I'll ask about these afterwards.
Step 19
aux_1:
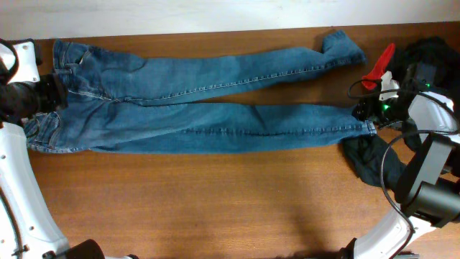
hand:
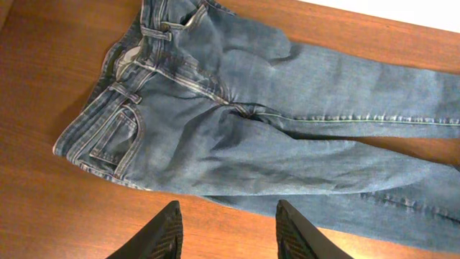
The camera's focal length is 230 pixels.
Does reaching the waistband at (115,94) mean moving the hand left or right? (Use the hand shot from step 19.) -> left
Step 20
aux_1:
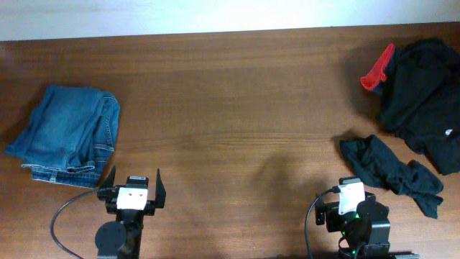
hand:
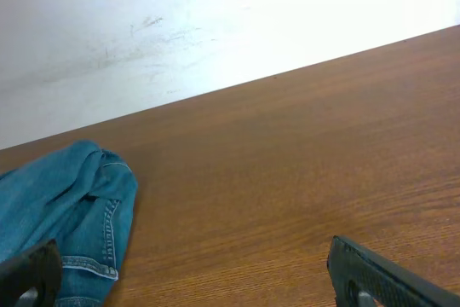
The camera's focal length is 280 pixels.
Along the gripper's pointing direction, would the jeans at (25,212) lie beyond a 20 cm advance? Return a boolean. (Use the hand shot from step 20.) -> false
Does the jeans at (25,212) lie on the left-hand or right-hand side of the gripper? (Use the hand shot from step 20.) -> left
